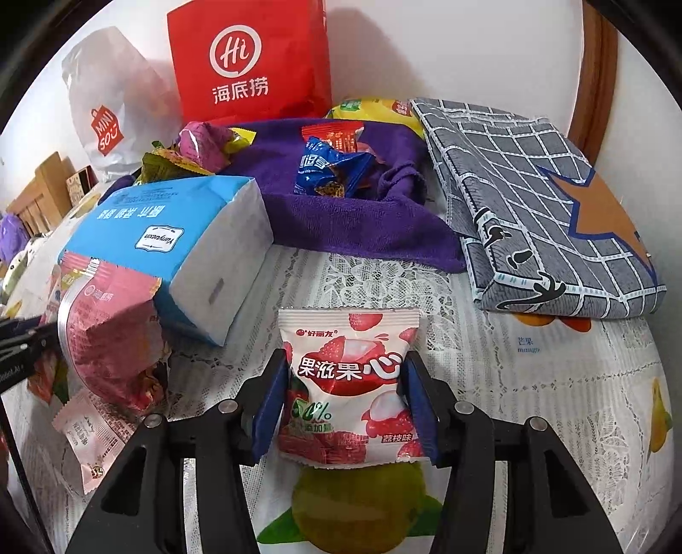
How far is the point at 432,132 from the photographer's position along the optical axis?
20.2 cm

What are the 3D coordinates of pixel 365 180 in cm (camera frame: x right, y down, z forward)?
(1.7, -9.7, 21.7)

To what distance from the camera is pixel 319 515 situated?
3.02 inches

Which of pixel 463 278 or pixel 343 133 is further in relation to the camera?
pixel 343 133

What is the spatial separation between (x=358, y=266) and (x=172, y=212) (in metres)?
0.114

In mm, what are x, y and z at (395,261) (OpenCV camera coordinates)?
(32, -19, 168)

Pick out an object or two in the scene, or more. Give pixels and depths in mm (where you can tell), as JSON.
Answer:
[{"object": "lychee gummy packet", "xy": [348, 384], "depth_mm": 99}, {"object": "pink snack bag", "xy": [107, 333]}]

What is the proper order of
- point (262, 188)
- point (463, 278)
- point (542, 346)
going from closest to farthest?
point (542, 346) < point (463, 278) < point (262, 188)

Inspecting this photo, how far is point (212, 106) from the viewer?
284 mm

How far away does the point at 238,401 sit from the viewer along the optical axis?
7.8 cm

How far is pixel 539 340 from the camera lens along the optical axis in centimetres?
12.7

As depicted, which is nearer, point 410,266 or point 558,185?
point 410,266

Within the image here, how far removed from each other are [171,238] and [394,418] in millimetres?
124

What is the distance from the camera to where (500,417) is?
4.00 inches

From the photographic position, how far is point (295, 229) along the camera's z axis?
0.166 m

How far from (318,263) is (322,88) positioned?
29.1 cm

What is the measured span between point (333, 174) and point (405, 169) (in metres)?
0.053

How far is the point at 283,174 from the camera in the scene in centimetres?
24.2
